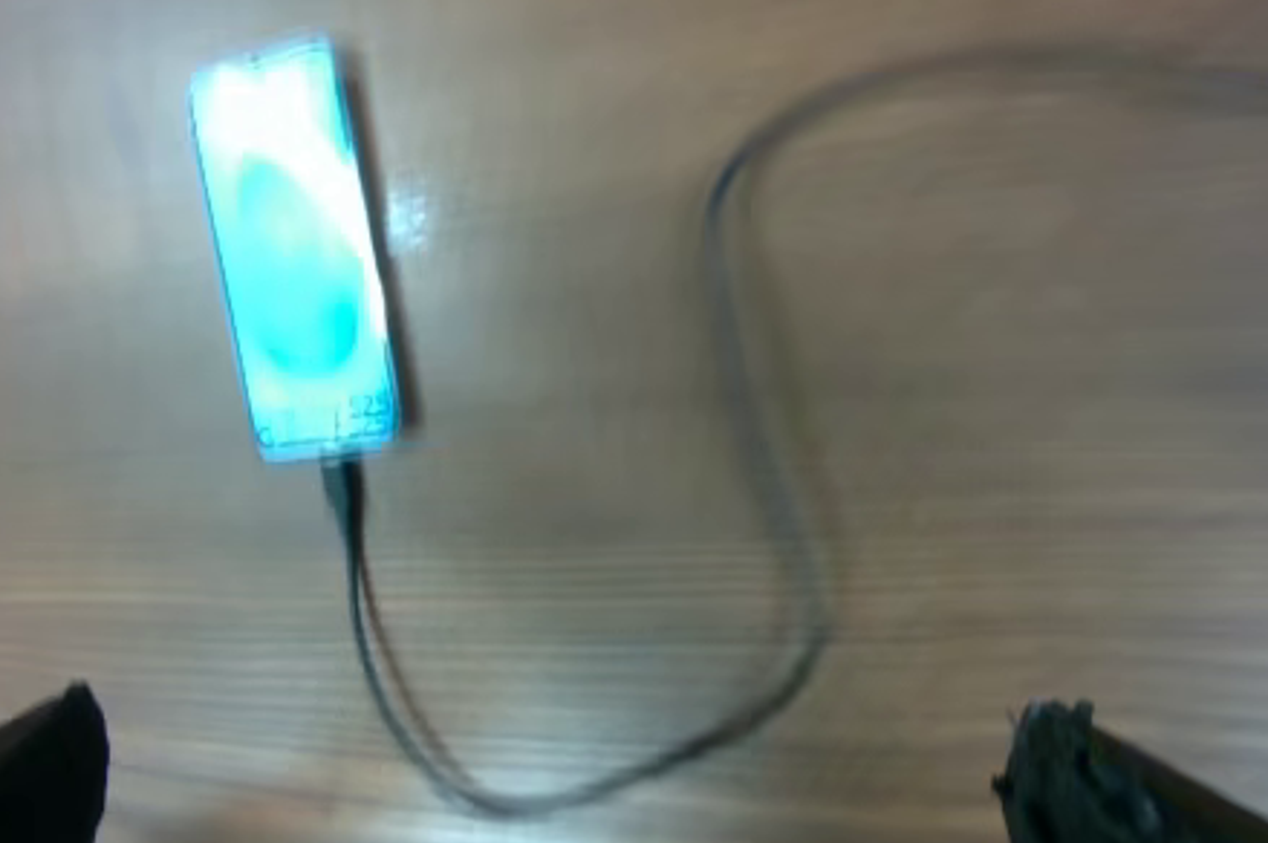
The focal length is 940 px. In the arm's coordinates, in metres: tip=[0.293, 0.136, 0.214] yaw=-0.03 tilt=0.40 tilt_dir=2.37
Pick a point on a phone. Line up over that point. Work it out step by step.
Phone: at (267, 99)
Spot straight below the gripper: (769, 403)
Error right in the picture: about -0.184 m
Error up in the picture: about 0.106 m
Picture right, in the arm's axes = (cos(yaw), sin(yaw)) = (cos(-0.03), sin(-0.03)) = (1.000, -0.030)
Picture up, in the arm's axes = (-sin(yaw), cos(yaw)) = (0.030, 1.000)
Move = error right * picture right + error up * picture up = -0.184 * (1.000, -0.030) + 0.106 * (0.030, 1.000) = (-0.181, 0.112) m
Target = tip + move = (0.293, 0.136) + (-0.181, 0.112) = (0.112, 0.248) m
Length of the move = sqrt((-0.181)^2 + 0.112^2) = 0.213 m
Lined up before moving (within 0.02 m)? 0.213 >= 0.02, so no
